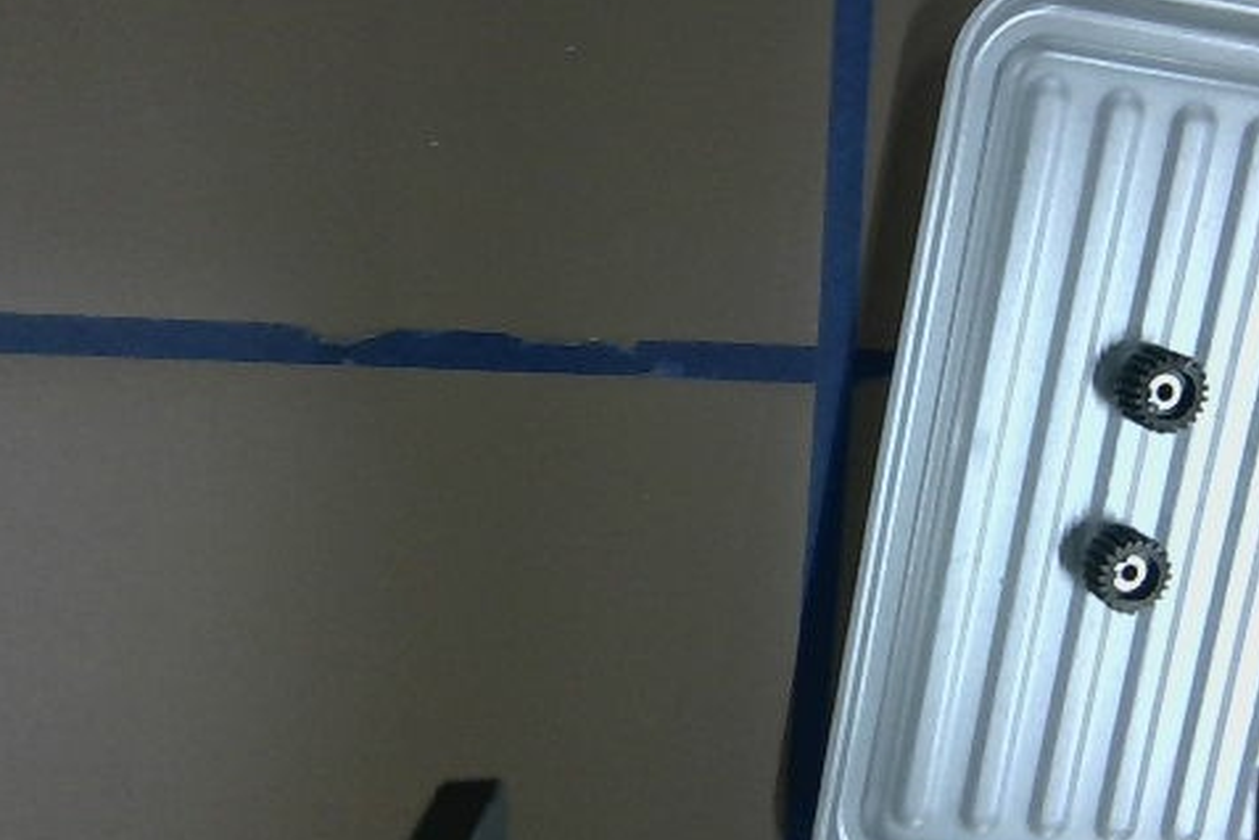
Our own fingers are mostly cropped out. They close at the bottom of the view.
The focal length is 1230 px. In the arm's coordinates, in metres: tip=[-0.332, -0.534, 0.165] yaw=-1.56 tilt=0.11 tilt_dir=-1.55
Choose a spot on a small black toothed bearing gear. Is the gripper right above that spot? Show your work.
Small black toothed bearing gear: pixel (1130, 577)
Spot straight below the gripper: (760, 509)
Gap right in the image ≈ 0.099 m
Gap up in the image ≈ -0.021 m
Image right, in the arm's axes = (cos(yaw), sin(yaw)) = (cos(-1.56), sin(-1.56)) = (0.011, -1.000)
Image up, in the arm's axes = (-sin(yaw), cos(yaw)) = (1.000, 0.011)
Move = gap right × image right + gap up × image up = 0.099 × (0.011, -1.000) + (-0.021) × (1.000, 0.011) = (-0.020, -0.099) m
Goal = tip + move = (-0.332, -0.534) + (-0.020, -0.099) = (-0.352, -0.633) m
Length of the move = √((-0.020)² + (-0.099)²) = 0.101 m
Lined up (within 0.02 m)? 0.101 ≥ 0.02, so no
